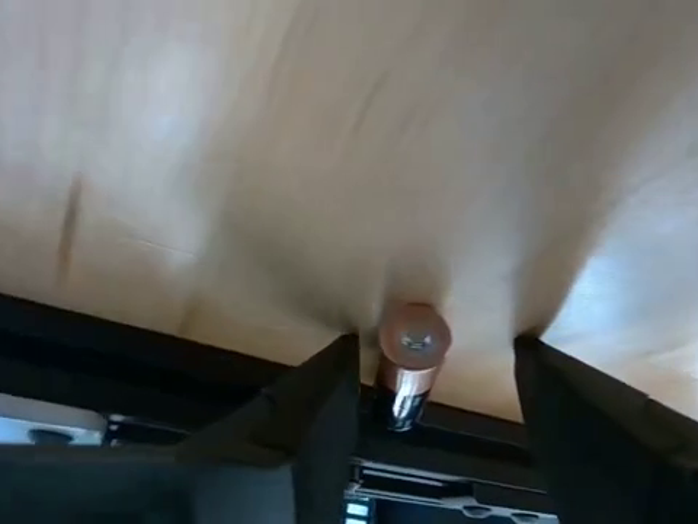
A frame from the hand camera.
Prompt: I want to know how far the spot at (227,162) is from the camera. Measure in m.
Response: From where the picture was taken, the spot at (227,162) is about 0.066 m away.

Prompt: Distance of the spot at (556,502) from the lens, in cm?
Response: Looking through the camera, the spot at (556,502) is about 8.2 cm away.

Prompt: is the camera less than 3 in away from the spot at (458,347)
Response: No

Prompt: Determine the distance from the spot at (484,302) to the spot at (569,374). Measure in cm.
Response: Taking depth into account, the spot at (484,302) and the spot at (569,374) are 2.0 cm apart.

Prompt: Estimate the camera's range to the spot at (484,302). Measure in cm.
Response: In this image, the depth of the spot at (484,302) is roughly 8.9 cm.

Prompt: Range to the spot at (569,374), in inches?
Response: The spot at (569,374) has a depth from the camera of 3.0 in.

